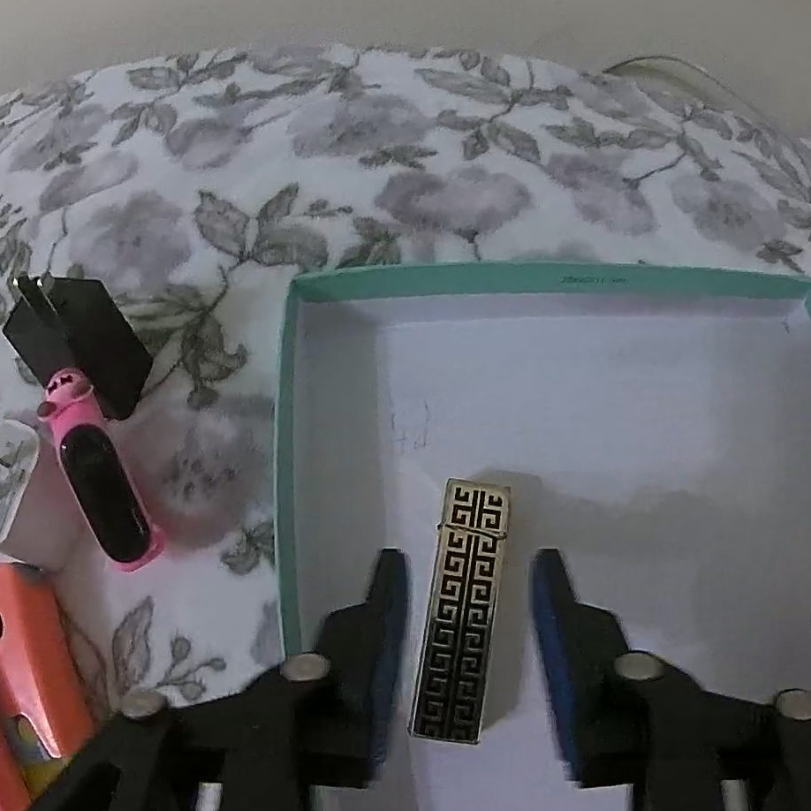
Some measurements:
> What horizontal direction, left or right, takes the shallow teal-rimmed box at <287, 439> to the gold-and-black patterned lighter in this picture?
Right
> If the robot picked up the gold-and-black patterned lighter, would it need to carry it left or right to reach the white plug at <4, 496>?
Left
> Which way, left or right, should the gold-and-black patterned lighter be dragged across the image to reach the black plug at <75, 342>?
Left
> To reach the black plug at <75, 342> in this image, which way should the white plug at <4, 496> go vertically?
Up
> relative to the gold-and-black patterned lighter, is the black plug at <75, 342> down or up in the photo
Up
